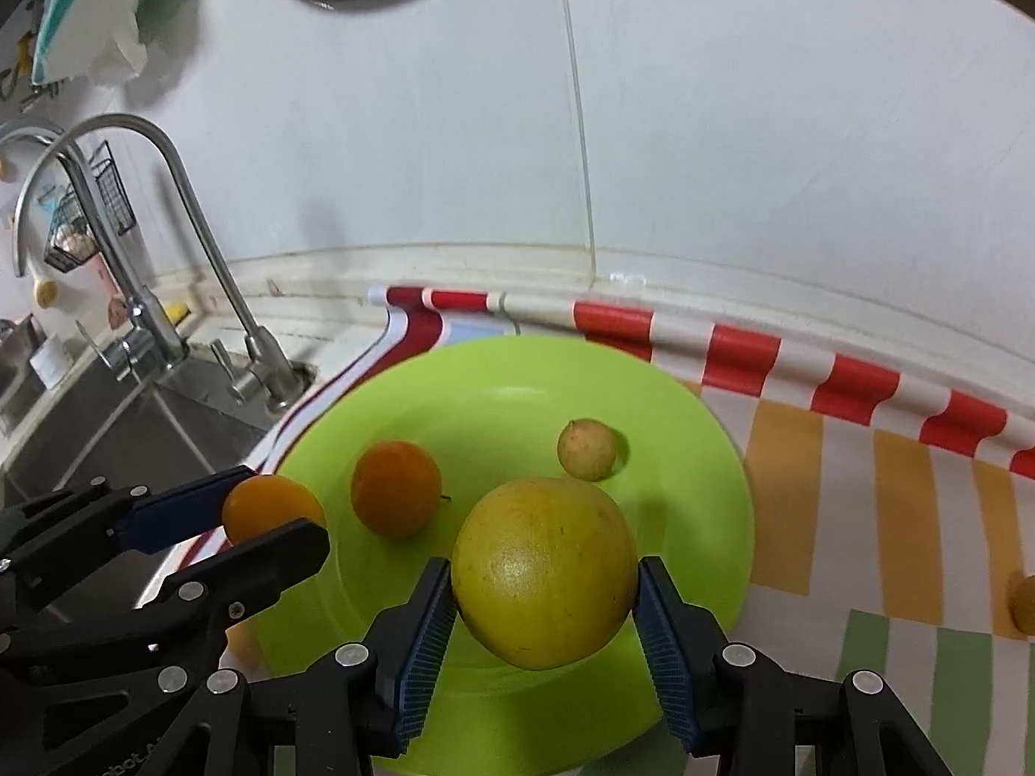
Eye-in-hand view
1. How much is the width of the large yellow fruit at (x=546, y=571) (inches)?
I'd estimate 1.8 inches.
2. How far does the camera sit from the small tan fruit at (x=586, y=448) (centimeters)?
Its depth is about 18.7 centimeters.
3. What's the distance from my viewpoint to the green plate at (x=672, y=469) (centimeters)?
The depth is 18.9 centimeters.
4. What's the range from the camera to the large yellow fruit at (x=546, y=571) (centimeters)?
Around 10.0 centimeters.
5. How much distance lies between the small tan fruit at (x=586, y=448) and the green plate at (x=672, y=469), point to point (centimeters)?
roughly 3.8 centimeters
